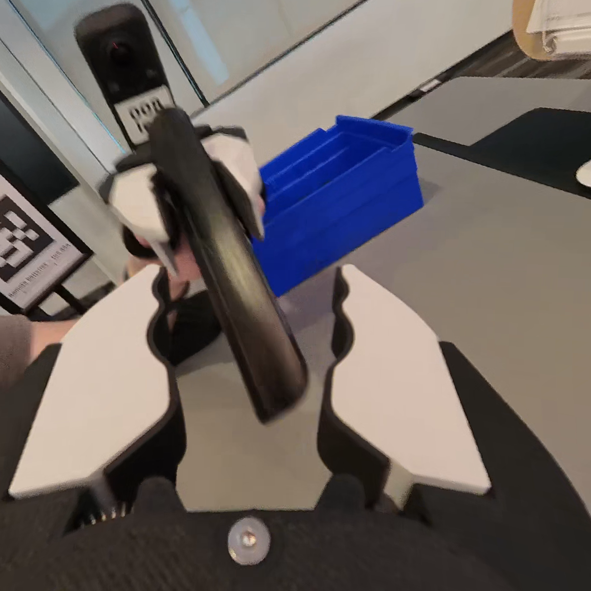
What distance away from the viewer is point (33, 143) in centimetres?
117.4

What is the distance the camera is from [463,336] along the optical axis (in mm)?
321

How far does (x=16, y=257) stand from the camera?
0.81 metres

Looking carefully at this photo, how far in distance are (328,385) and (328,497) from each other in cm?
2.6

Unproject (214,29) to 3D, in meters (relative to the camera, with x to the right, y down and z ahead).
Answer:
(-0.564, -1.825, 2.405)

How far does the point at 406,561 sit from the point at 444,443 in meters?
0.03

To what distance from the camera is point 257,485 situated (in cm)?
30.3

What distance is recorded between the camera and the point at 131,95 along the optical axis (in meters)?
0.23

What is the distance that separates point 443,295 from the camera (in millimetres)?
363

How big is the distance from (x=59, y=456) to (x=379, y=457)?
0.06 meters

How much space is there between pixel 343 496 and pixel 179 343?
1.466 feet

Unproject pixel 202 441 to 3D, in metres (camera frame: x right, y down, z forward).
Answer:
(-0.096, 0.146, 0.362)

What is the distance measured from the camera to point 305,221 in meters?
0.42

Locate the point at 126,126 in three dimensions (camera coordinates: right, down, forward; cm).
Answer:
(-12.3, -12.2, 24.7)

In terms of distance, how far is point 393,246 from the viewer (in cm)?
44.8

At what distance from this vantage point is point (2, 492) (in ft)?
0.18

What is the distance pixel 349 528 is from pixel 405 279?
366mm
